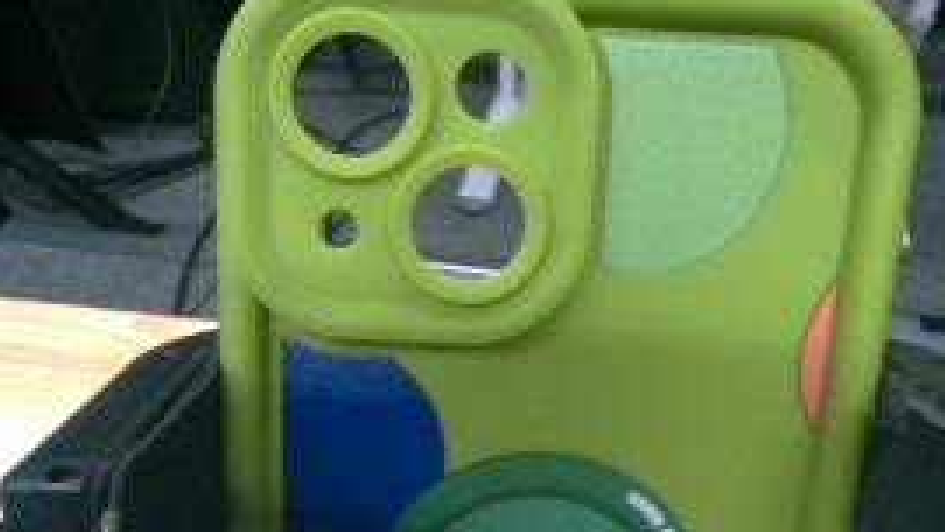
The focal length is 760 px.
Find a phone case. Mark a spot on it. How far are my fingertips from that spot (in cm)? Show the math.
Where the fingertips would meet: at (517, 392), depth ≈ 11.2 cm
Phone case: at (547, 418), depth ≈ 8.1 cm
Ahead = object depth − fingertip depth = 8.1 − 11.2 = -3.1 cm
Right of the fingertips ≈ 0.1 cm
Down from the fingertips ≈ 0.1 cm
Distance = √(ahead² + right² + down²) = √((-3.1)² + 0.1² + 0.1²) = 3.1 cm
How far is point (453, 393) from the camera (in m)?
0.081
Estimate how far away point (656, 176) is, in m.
0.077
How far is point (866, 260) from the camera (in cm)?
7.7
